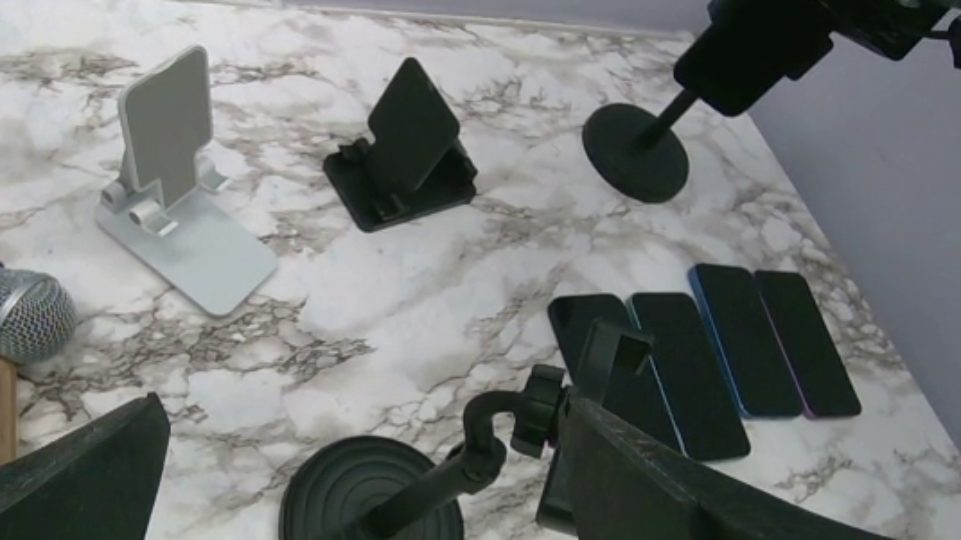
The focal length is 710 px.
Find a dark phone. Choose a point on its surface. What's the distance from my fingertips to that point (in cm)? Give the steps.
Where the fingertips would meet: pixel (360, 416), depth ≈ 14.9 cm
Dark phone: pixel (791, 305), depth ≈ 65.3 cm
Forward = object depth − fingertip depth = 65.3 − 14.9 = 50.4 cm
Right of the fingertips ≈ 38.1 cm
Down from the fingertips ≈ -3.9 cm
Distance = √(forward² + right² + down²) = √(50.4² + 38.1² + (-3.9)²) = 63.3 cm
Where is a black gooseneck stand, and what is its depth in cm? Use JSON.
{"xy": [372, 517], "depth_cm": 40.0}
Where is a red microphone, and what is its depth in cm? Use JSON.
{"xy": [20, 311], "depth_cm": 36.0}
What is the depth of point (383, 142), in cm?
51.3
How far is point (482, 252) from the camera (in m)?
0.559
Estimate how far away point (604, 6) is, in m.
0.764
